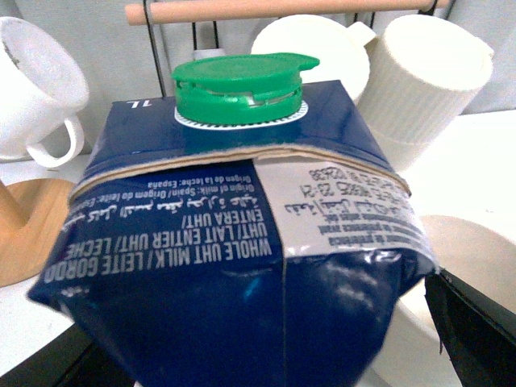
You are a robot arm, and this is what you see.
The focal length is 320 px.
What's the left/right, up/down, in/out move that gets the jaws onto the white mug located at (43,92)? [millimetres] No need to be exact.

Should be 137 mm to the left, 29 mm up and 120 mm forward.

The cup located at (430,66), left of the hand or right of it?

Pretty sure it's right.

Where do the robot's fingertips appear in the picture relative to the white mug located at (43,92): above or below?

In the picture, the robot's fingertips are below the white mug located at (43,92).

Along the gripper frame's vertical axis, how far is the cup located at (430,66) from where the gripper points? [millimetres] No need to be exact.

Just 41 mm up.

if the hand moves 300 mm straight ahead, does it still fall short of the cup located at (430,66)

nope

